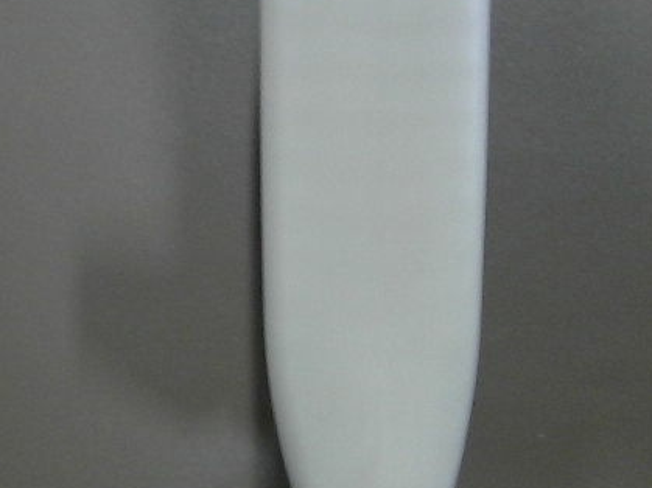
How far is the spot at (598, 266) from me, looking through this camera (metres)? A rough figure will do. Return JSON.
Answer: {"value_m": 0.20}
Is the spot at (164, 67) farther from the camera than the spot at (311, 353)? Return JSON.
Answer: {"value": true}
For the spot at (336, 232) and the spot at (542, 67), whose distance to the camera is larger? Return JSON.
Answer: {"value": "spot at (542, 67)"}
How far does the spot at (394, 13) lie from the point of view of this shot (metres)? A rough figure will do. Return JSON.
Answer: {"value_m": 0.11}
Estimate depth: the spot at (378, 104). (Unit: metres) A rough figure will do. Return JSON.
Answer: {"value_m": 0.11}
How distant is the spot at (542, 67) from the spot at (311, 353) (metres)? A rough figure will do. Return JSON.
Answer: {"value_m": 0.12}
